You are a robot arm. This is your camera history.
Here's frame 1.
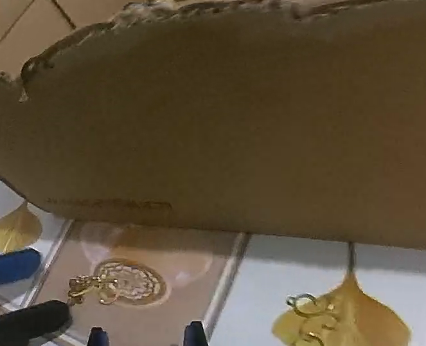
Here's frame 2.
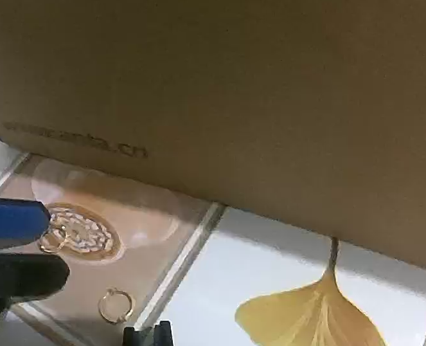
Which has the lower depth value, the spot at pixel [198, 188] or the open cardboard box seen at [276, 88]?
The open cardboard box seen at [276, 88].

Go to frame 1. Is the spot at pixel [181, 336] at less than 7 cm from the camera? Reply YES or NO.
NO.

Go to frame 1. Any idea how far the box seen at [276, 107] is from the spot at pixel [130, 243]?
11.4 cm.

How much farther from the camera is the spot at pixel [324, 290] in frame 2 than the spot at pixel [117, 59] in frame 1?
3.4 cm.

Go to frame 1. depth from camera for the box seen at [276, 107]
9.8 cm.

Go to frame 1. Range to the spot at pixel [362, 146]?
10.1 cm.

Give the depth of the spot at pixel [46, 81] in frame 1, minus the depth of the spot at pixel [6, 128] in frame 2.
-5.9 cm.

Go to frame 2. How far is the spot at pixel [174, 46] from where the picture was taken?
9.6 cm.

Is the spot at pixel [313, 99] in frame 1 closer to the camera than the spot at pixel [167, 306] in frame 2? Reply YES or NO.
YES.

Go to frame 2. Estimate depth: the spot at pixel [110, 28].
9.7 cm.

